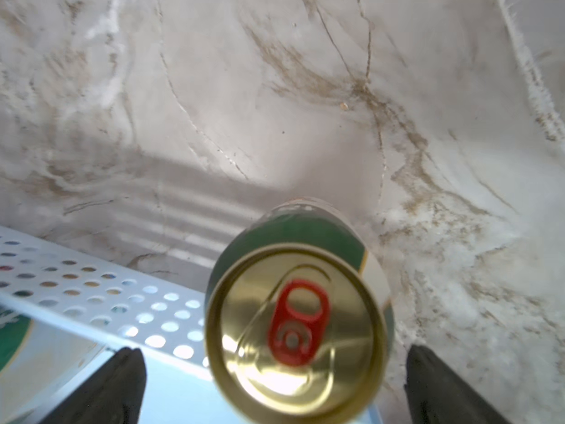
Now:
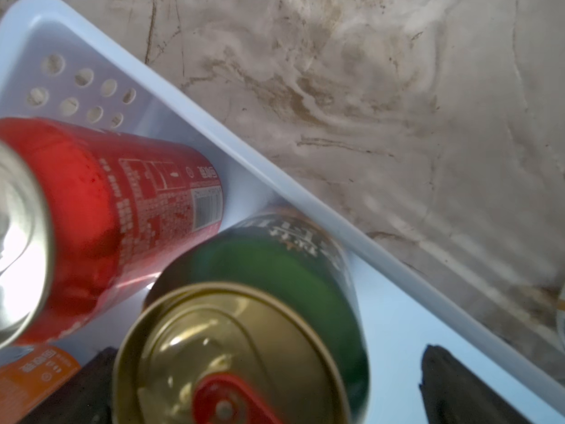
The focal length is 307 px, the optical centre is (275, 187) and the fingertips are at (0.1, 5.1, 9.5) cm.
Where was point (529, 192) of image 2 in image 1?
[220, 186]
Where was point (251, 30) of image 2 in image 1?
[4, 145]
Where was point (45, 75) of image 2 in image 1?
out of view
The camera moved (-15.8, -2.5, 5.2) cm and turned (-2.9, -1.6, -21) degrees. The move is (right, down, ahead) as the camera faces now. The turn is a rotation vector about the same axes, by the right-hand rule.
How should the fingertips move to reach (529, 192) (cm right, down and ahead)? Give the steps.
Same point in image 1: (220, 186)
Lens distortion: small
Without the rotation = (220, 186) rotated by (2.9, 1.6, 21) degrees = (235, 153)
Disparity in x = 235 - 529 = -294 px
Pixels from centre = 235 - 275 = -40 px
Depth = (focal length × move right - pixels from centre × move ahead) / disparity = (307 × (-15.8) - (-40) × 5.2) / (-294) = (-4850.6 - (-208)) / (-294) = -4642.6 / (-294) = 15.8 cm
Right of the camera = (x - centre x) × depth / focal length = (529 - 275) × 15.8 / 307 = 13.1 cm
Down from the camera = (y - centre y) × depth / focal length = (192 - 187) × 15.8 / 307 = 0.3 cm
Offset = (right, down, depth) - fingertips = (13.1, 0.3, 15.8) - (0.1, 5.1, 9.5) = (13.0, -4.8, 6.3) cm
Between the fingers? no
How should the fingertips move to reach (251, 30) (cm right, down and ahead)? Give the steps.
Same point in image 1: (4, 145)
Lens distortion: small
Without the rotation = (4, 145) rotated by (2.9, 1.6, 21) degrees = (50, 38)
Disparity in x = 50 - 251 = -201 px
Pixels from centre = 50 - 275 = -225 px
Depth = (focal length × move right - pixels from centre × move ahead) / disparity = (307 × (-15.8) - (-225) × 5.2) / (-201) = (-4850.6 - (-1170)) / (-201) = -3680.6 / (-201) = 18.3 cm
Right of the camera ≈ -1.4 cm
Down from the camera ≈ -8.7 cm
Offset = (right, down, depth) - fingertips = (-1.4, -8.7, 18.3) - (0.1, 5.1, 9.5) = (-1.5, -13.8, 8.8) cm
Between the fingers? no
